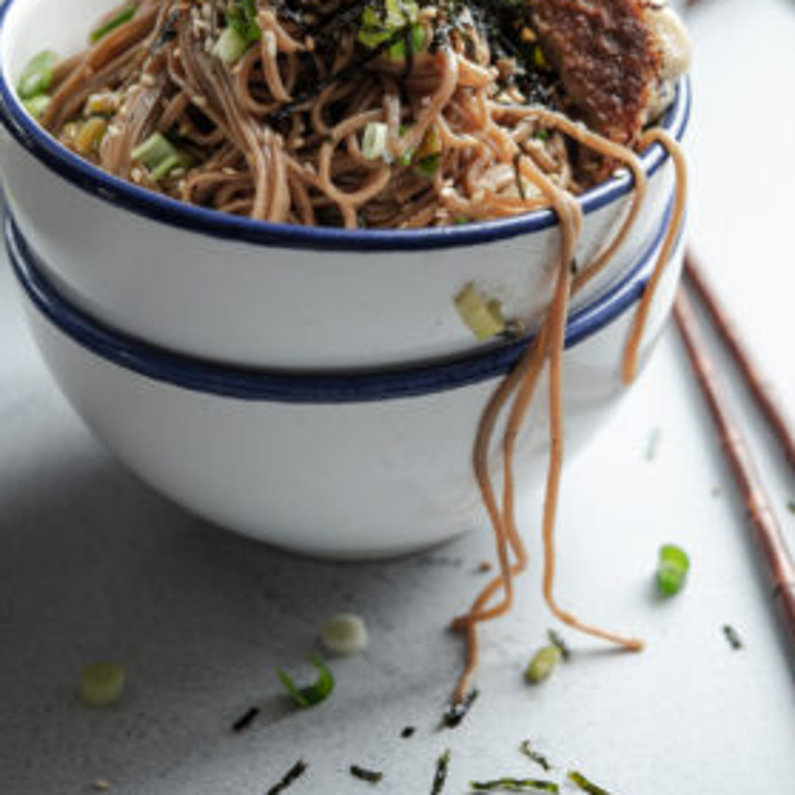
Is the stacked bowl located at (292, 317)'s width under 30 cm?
Yep.
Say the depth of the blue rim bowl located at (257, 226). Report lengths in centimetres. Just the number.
44.3
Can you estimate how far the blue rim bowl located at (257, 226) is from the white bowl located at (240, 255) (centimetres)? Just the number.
0.7
